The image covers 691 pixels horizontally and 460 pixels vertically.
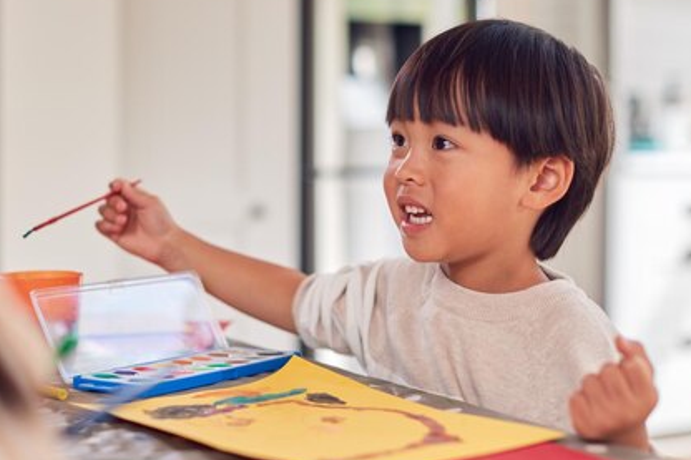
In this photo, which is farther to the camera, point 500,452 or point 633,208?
point 633,208

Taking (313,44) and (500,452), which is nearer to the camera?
(500,452)

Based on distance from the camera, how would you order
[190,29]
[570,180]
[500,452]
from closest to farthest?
[500,452], [570,180], [190,29]

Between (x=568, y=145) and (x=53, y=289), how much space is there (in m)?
0.62

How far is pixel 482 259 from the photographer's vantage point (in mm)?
1448

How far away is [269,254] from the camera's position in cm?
350

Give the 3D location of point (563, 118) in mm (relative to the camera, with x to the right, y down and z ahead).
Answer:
(250, -128, 1417)

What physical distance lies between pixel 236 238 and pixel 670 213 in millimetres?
1379

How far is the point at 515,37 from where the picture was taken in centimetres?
140

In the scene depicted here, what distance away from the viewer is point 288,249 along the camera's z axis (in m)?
3.54

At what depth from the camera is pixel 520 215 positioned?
146 centimetres

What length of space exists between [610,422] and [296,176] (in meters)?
2.77

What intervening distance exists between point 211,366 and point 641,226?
9.48ft

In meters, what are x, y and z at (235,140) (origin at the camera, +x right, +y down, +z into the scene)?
(-0.31, -0.25, 3.48)

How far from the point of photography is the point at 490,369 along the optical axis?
1272 mm

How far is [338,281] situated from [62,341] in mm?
428

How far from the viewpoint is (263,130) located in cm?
353

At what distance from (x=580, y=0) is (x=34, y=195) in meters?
1.82

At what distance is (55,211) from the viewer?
306 centimetres

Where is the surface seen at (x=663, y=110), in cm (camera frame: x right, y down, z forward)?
(114, -43, 446)

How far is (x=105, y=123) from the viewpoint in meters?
3.13

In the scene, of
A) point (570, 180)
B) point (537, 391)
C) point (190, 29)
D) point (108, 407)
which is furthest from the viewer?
point (190, 29)

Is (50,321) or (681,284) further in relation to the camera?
(681,284)
